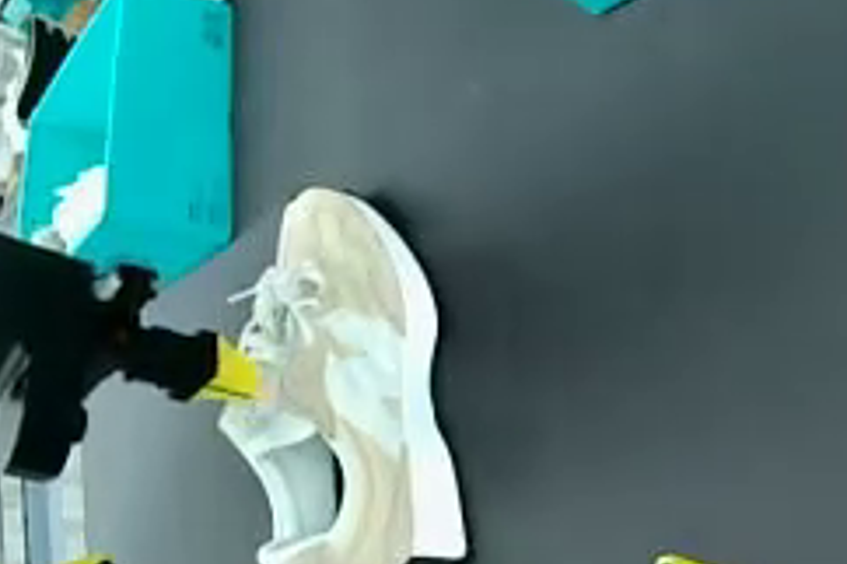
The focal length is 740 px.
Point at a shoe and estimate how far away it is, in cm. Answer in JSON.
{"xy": [344, 446], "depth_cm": 42.3}
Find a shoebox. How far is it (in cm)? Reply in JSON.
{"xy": [124, 176], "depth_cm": 64.7}
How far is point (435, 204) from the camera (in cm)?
50.6
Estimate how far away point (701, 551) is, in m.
0.331
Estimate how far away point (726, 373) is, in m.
0.337
